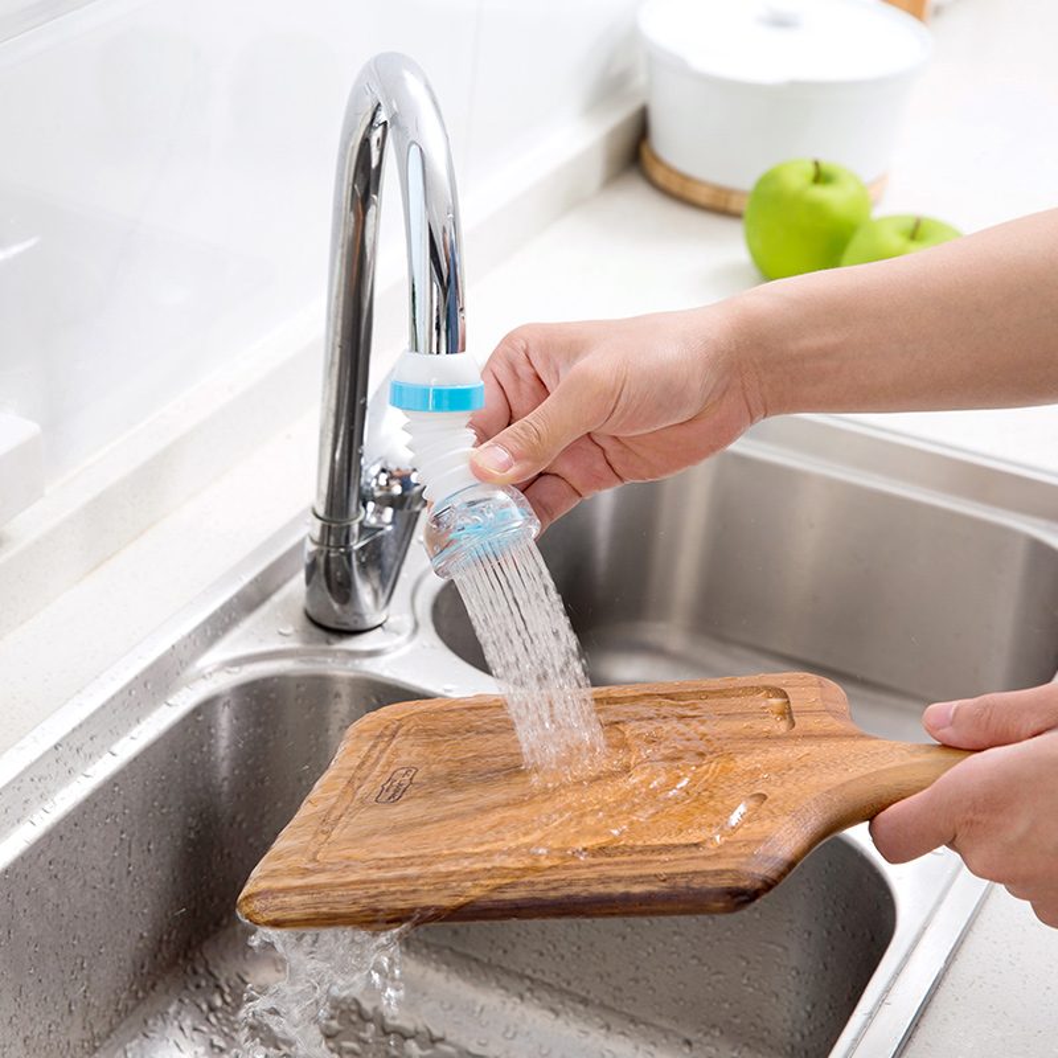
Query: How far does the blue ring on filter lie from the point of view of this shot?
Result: Approx. 32.3 inches
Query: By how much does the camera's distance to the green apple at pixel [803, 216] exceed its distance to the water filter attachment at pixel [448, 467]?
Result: Approx. 19.4 inches
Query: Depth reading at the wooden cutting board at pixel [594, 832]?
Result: Approx. 32.9 inches
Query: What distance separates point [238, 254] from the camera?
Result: Approx. 43.7 inches
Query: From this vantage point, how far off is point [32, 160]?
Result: Approx. 37.1 inches
